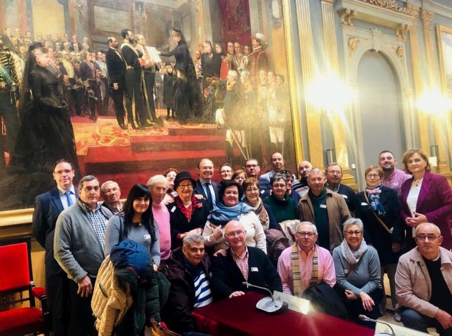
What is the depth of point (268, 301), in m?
2.581
